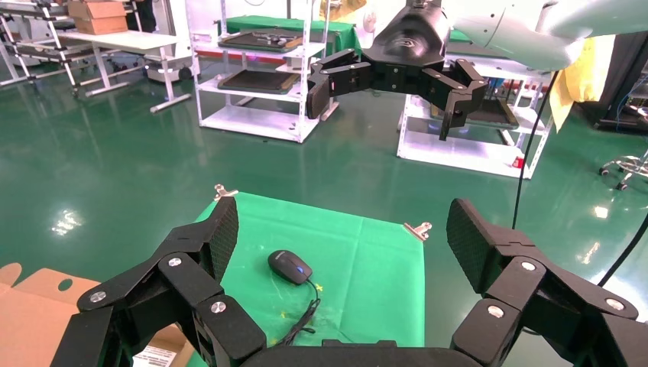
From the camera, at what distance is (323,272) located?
721 mm

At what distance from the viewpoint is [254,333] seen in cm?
7.9

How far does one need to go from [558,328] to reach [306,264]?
656 mm

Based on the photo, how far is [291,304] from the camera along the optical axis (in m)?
0.650

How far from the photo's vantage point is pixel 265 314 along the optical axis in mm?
629

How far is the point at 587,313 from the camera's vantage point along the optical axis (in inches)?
3.63

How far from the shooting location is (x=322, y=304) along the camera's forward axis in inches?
25.74

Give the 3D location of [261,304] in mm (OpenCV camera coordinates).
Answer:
(-123, 229, 647)

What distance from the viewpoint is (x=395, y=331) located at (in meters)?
0.616

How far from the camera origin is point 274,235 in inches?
31.69

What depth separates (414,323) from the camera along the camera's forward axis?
631 mm

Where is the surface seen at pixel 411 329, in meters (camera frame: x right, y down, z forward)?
(0.162, 0.266, 0.619)

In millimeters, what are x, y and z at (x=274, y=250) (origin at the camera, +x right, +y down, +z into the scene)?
(-115, 144, 763)
